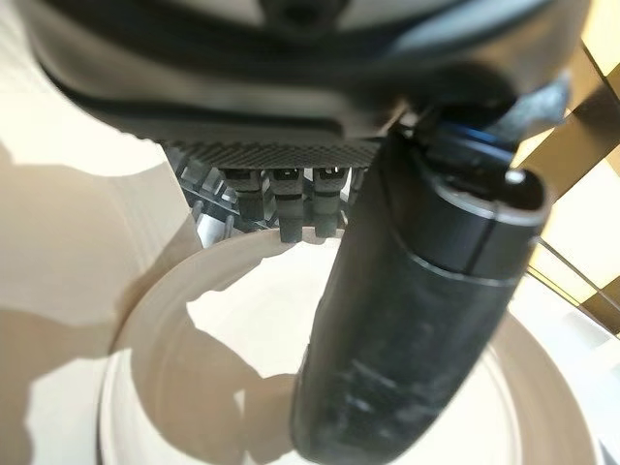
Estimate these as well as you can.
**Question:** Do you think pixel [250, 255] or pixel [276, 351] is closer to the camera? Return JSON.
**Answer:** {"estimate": "pixel [276, 351]"}

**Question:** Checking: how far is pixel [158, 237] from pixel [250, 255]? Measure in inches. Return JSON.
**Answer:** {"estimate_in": 2.2}

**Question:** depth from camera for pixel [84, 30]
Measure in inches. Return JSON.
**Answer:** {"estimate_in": 1.7}

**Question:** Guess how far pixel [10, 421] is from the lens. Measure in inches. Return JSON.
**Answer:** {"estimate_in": 3.6}

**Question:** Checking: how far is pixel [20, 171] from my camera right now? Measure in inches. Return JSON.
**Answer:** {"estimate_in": 5.2}

